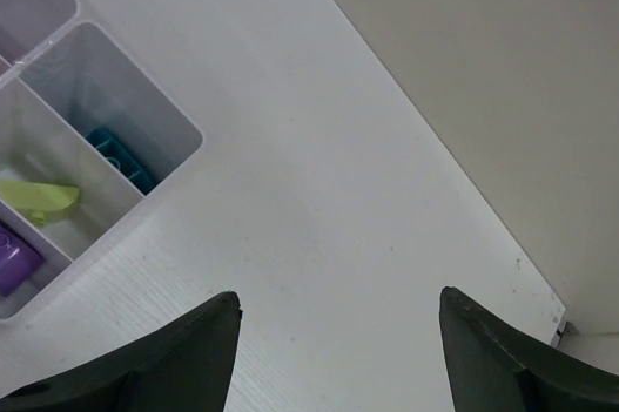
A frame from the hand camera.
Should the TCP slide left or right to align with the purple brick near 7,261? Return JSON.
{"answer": "left"}

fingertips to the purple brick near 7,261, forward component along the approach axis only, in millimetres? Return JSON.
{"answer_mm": 96}

